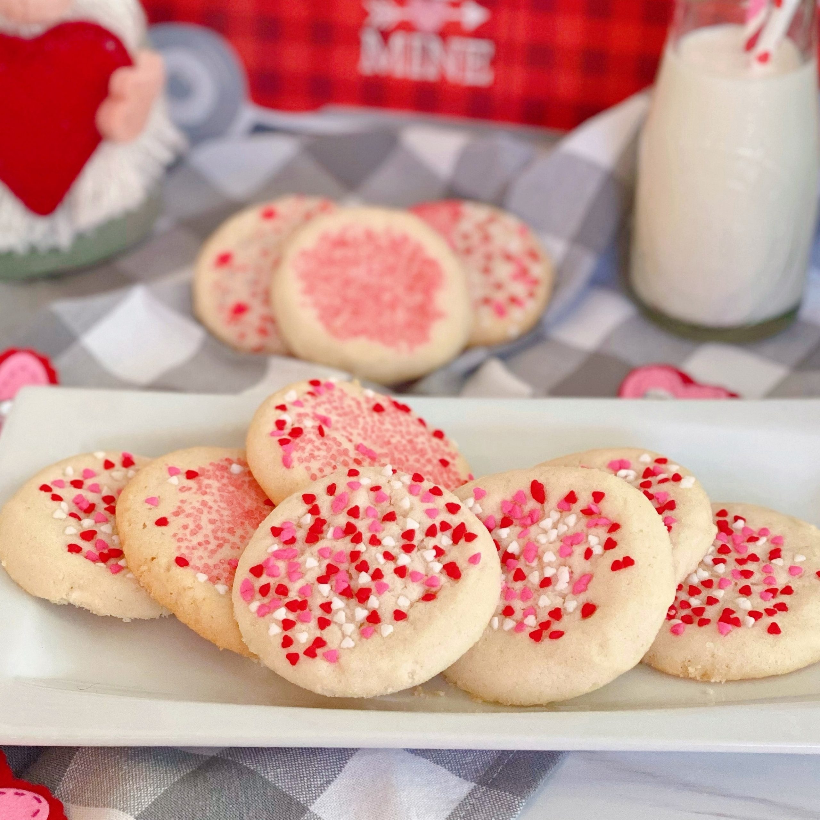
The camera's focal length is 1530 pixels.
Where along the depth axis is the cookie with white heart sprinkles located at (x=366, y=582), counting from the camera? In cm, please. The camera is 39.6cm from the cookie with white heart sprinkles located at (x=366, y=582).
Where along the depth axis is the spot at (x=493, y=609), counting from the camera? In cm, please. The camera is 39.6cm from the spot at (x=493, y=609).
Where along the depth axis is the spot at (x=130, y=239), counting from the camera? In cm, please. The camera is 59.2cm from the spot at (x=130, y=239).
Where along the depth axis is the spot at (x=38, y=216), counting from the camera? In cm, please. The camera is 55.3cm from the spot at (x=38, y=216).
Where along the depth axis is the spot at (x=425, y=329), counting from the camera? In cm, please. The camera is 53.2cm from the spot at (x=425, y=329).
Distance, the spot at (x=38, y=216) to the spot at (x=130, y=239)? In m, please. Looks like 0.047m.
